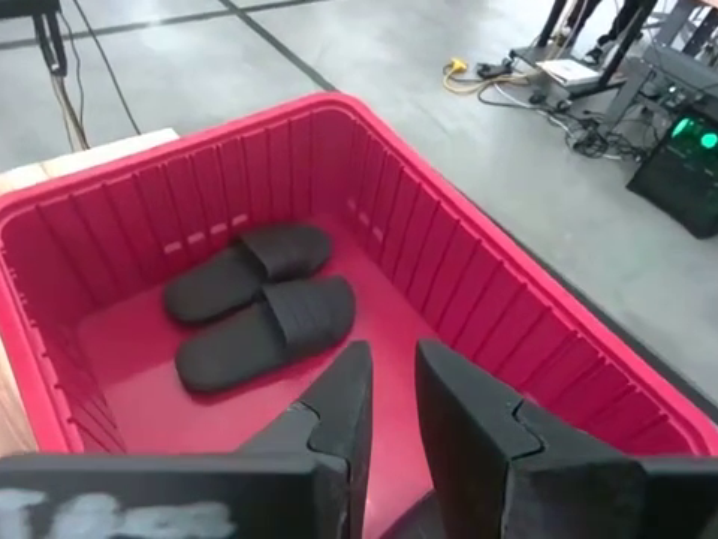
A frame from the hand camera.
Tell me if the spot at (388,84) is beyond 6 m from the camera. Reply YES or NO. NO
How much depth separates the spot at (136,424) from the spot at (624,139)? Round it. The spot at (624,139) sits 2.4 m further back.
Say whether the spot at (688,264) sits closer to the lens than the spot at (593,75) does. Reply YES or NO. YES
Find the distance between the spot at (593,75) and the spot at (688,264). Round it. About 1.5 m apart.
